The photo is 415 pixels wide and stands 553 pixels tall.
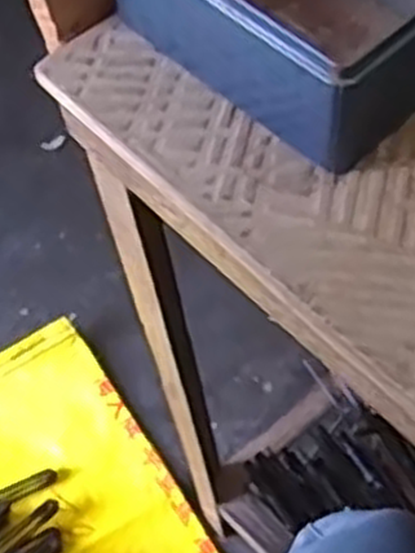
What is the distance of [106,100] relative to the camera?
426 millimetres

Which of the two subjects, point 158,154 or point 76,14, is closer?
point 158,154

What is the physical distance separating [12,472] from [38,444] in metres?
0.05

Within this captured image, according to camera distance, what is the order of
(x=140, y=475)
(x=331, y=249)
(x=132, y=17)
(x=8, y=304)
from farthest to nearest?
(x=8, y=304)
(x=140, y=475)
(x=132, y=17)
(x=331, y=249)

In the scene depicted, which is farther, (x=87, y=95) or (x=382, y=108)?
(x=87, y=95)

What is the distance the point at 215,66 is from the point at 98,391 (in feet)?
2.67

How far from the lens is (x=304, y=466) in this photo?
1.01 m

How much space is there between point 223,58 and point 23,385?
0.85 m

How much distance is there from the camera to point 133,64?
1.435ft

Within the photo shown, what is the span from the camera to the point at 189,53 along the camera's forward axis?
44.0 centimetres

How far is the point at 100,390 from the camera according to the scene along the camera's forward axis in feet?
3.92

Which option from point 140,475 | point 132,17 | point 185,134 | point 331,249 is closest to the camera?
point 331,249

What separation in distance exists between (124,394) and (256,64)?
0.81 meters

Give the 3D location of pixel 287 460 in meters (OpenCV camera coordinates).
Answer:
(0.090, 0.207, 1.010)

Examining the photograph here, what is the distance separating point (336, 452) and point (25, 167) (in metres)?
0.70

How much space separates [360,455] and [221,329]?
0.31 m

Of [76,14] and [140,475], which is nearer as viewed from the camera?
[76,14]

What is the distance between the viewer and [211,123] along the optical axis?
415mm

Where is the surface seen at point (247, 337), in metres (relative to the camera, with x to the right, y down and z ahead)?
(0.055, 0.083, 1.241)

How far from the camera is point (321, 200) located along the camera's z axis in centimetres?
38.6

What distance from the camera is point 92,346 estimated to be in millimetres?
1220

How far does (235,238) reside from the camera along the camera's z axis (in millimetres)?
379

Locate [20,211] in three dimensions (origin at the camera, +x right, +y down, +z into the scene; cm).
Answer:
(-27.9, -9.6, 138.5)
